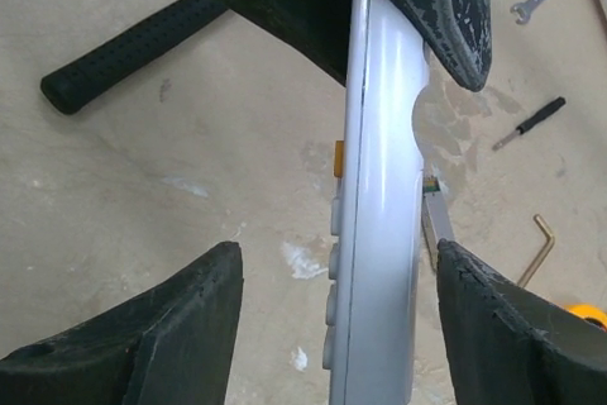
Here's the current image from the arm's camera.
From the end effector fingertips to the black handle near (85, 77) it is 162 millimetres.
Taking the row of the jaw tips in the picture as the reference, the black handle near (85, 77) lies above it.
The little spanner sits 327 millimetres from the gripper's fingertips.
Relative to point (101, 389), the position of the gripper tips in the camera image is higher.
